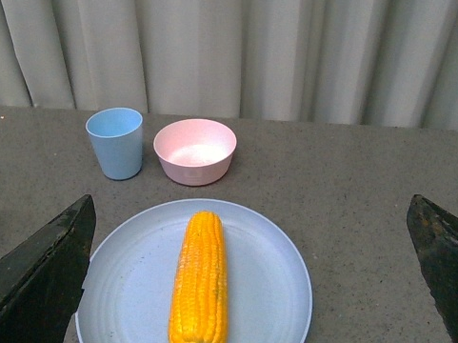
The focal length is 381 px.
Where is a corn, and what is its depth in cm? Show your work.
Location: (200, 276)
Edges: (175, 276), (227, 276)
Apparent size = 227 - 175 = 52 px
Physical size: about 4.8 cm
Distance from the camera = focal length * physical size / apparent size = 381 * 4.8 / 52 = 35.2 cm
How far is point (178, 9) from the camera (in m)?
0.601
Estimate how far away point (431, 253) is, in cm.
8.9
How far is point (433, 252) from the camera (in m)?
0.088
